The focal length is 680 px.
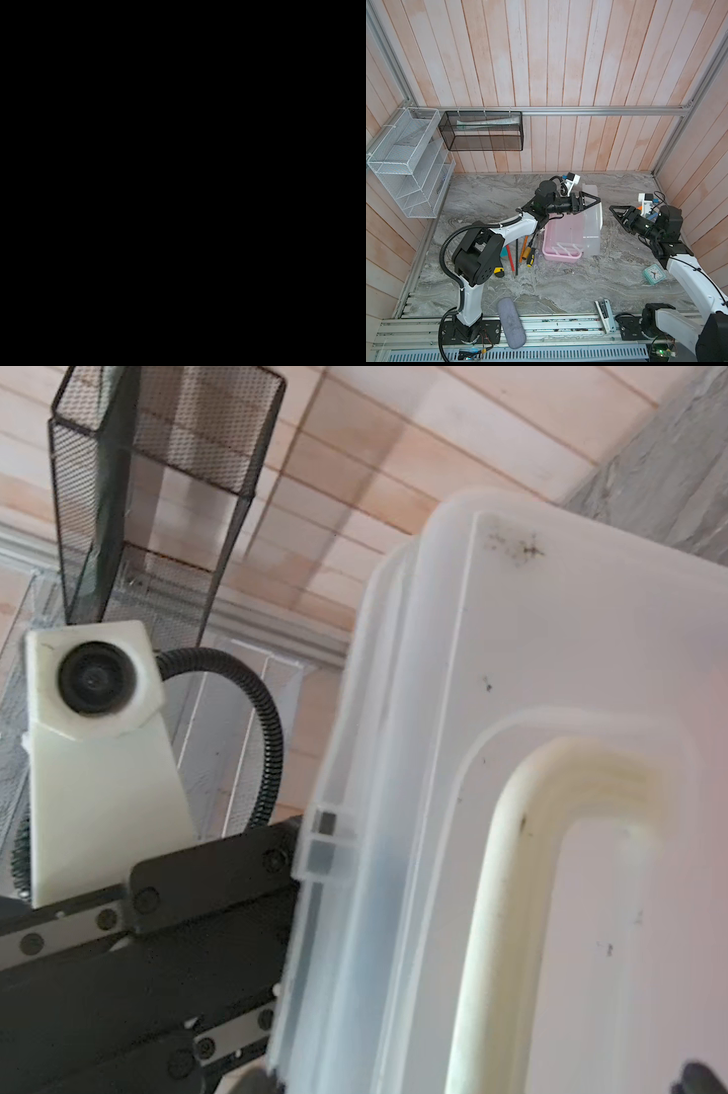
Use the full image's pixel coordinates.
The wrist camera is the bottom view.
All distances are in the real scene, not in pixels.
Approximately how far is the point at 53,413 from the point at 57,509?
0.374ft

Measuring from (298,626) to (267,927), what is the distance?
0.756m

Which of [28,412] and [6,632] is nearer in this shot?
[28,412]

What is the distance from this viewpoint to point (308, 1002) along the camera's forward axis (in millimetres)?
170

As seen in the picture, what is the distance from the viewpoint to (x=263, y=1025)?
8.76 inches

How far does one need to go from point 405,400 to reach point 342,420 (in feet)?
0.222

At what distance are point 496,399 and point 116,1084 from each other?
0.525 m

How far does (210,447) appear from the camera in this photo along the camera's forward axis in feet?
2.199

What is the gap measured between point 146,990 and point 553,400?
508mm

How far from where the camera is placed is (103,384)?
508 mm

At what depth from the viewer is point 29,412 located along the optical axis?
711 mm

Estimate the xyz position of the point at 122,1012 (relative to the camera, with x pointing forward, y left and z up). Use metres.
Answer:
(0.211, 0.067, -0.076)

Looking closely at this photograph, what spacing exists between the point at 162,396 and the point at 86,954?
1.754 feet

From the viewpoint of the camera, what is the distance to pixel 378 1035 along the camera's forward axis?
0.136 meters

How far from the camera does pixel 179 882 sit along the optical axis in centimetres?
22.2

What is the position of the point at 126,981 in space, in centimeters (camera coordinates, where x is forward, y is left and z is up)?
(21.4, 6.7, -6.9)

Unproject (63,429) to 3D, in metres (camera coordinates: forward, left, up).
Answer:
(0.476, 0.190, 0.184)

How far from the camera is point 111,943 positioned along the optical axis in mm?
221

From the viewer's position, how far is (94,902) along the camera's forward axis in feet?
0.743
